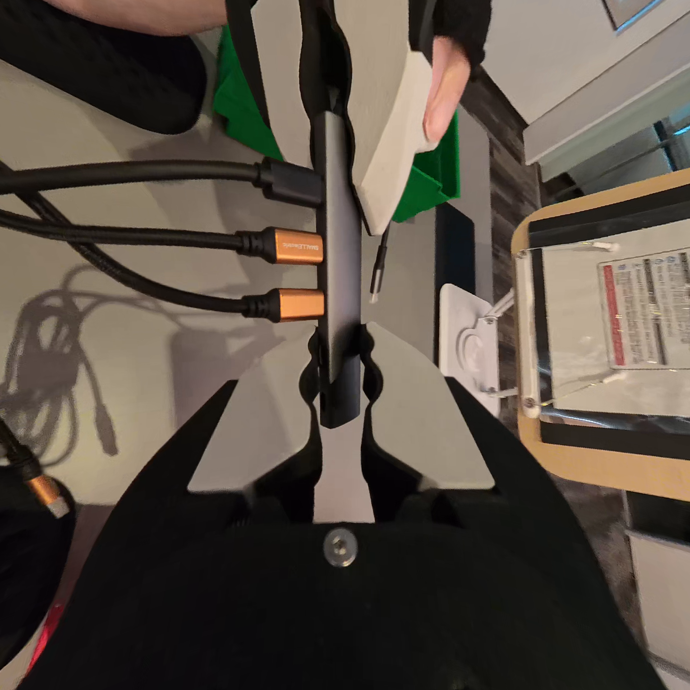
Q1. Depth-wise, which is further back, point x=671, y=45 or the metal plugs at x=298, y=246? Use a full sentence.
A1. Measured from the camera, the farther of point x=671, y=45 and the metal plugs at x=298, y=246 is point x=671, y=45.

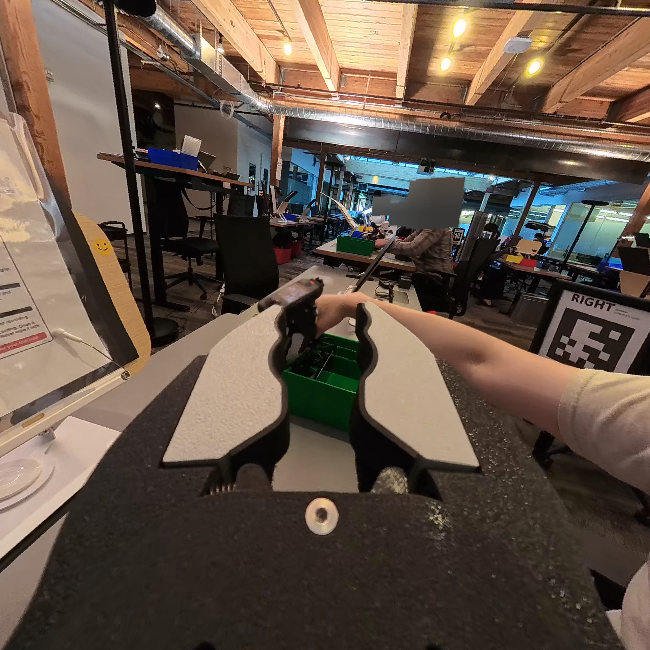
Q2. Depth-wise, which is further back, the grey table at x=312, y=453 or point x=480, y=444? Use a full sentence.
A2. Measured from the camera, the farther of the grey table at x=312, y=453 and point x=480, y=444 is the grey table at x=312, y=453.

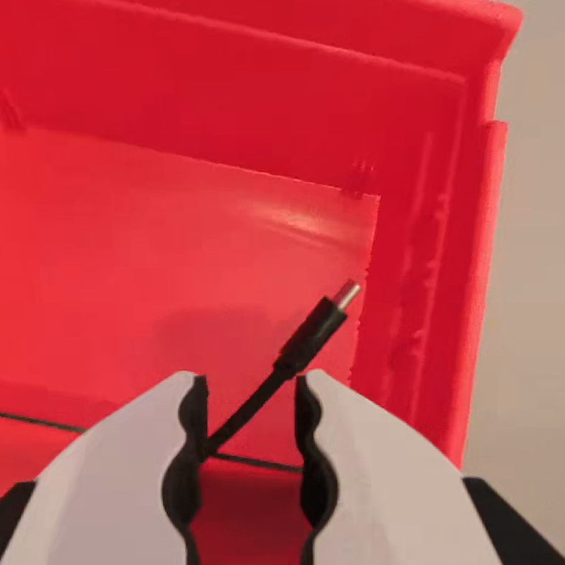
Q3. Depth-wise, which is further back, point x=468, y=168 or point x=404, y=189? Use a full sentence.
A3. Measured from the camera, the farther of point x=468, y=168 and point x=404, y=189 is point x=404, y=189.

